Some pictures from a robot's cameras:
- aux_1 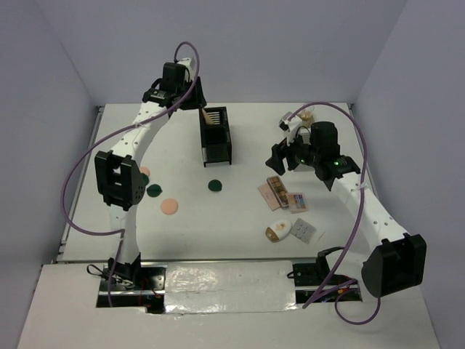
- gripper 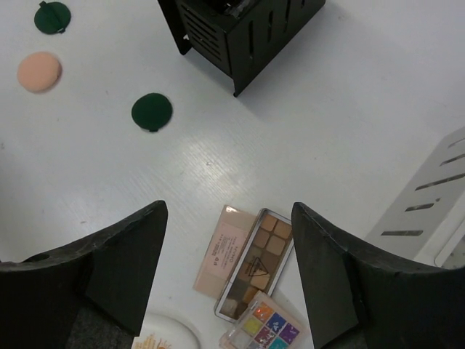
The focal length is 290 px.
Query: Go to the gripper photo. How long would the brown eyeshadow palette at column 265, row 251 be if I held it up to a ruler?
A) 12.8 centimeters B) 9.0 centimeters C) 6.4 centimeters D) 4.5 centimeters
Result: A)
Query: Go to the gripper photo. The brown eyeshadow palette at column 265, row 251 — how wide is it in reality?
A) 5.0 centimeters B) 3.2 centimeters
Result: A)
